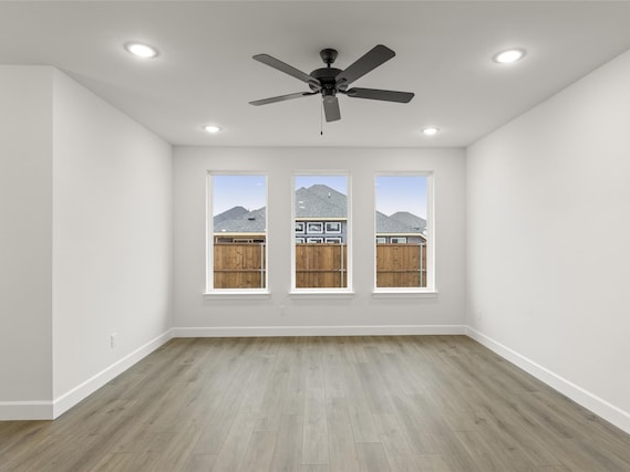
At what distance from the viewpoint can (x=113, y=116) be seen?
369 cm

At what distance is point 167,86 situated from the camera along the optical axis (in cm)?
319

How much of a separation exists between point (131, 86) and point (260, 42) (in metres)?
1.37

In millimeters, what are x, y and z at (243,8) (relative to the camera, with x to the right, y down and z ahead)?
(-387, -1231, 2099)

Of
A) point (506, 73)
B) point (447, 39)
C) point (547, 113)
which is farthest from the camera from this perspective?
point (547, 113)

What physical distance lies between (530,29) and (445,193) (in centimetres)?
306

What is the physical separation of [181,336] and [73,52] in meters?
3.54

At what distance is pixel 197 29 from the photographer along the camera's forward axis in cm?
232

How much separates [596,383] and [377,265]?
291cm

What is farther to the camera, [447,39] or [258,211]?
[258,211]

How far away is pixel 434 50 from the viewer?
2.53 metres

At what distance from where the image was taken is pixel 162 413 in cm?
287

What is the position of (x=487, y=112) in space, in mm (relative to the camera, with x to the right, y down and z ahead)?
(1689, -1211, 3723)

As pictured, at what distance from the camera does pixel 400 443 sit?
7.82ft

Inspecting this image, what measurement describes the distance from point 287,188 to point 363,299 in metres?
1.80

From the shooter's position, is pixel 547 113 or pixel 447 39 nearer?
pixel 447 39

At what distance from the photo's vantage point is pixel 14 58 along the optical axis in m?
2.73

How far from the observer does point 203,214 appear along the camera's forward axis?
16.9 feet

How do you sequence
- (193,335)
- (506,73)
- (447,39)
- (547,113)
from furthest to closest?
(193,335), (547,113), (506,73), (447,39)

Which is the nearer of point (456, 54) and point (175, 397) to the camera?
point (456, 54)

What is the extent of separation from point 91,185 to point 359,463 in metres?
2.98

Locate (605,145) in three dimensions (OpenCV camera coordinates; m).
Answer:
(2.08, -0.65, 2.71)

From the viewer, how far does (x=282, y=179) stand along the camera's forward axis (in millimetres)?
5199
